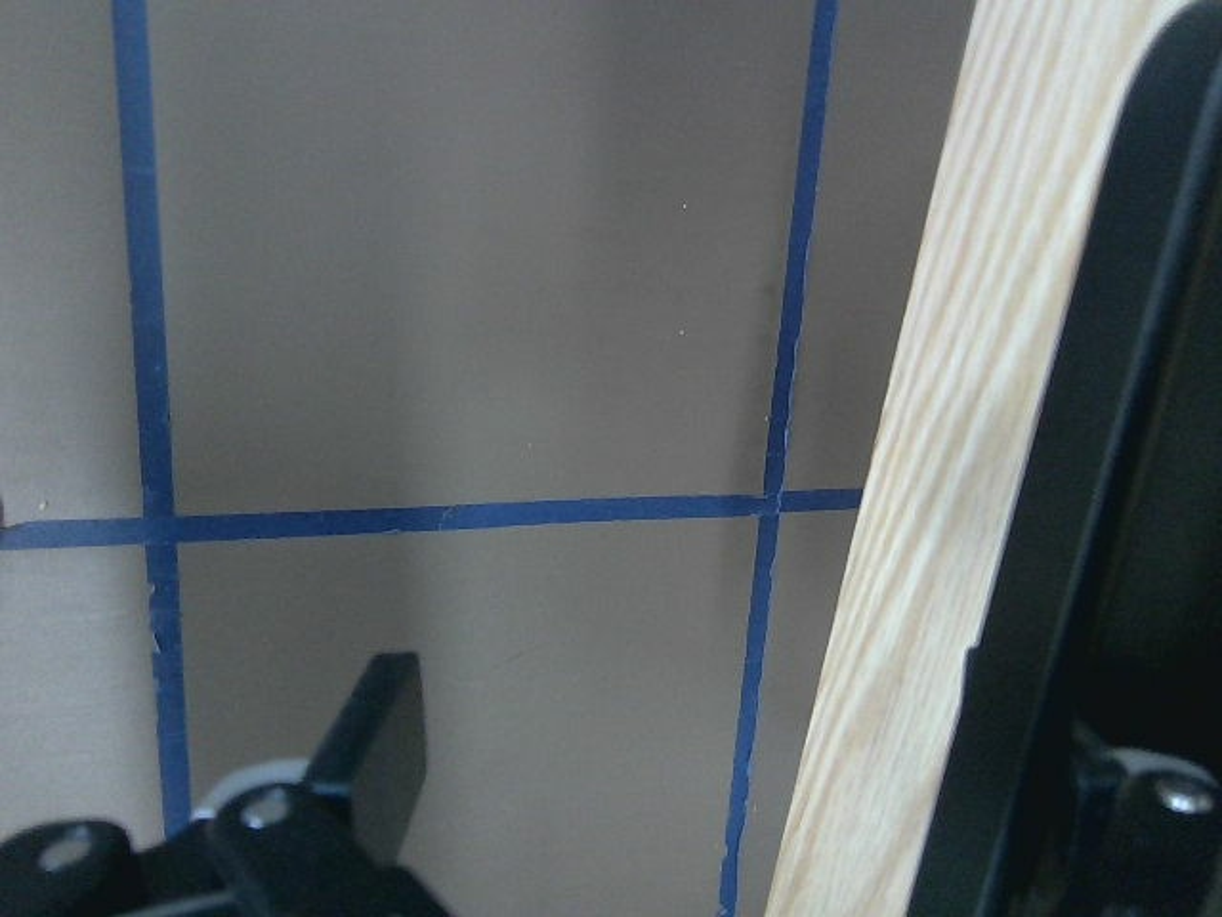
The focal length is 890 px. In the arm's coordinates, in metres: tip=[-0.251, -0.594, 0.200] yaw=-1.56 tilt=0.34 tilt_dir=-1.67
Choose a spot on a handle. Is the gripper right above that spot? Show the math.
Handle: at (1070, 497)
Where the gripper would land: (496, 442)
Gap right in the image ≈ 0.027 m
Gap up in the image ≈ 0.045 m (measured in the arm's xy plane; from this camera angle, the point appears below the landing spot)
Image right, in the arm's axes = (cos(yaw), sin(yaw)) = (cos(-1.56), sin(-1.56)) = (0.011, -1.000)
Image up, in the arm's axes = (-sin(yaw), cos(yaw)) = (1.000, 0.011)
Move = gap right × image right + gap up × image up = 0.027 × (0.011, -1.000) + 0.045 × (1.000, 0.011) = (0.045, -0.027) m
New position = tip + move = (-0.251, -0.594) + (0.045, -0.027) = (-0.206, -0.621) m
Distance to move = √(0.045² + (-0.027)²) = 0.052 m
Lined up (within 0.02 m)? 0.052 ≥ 0.02, so no
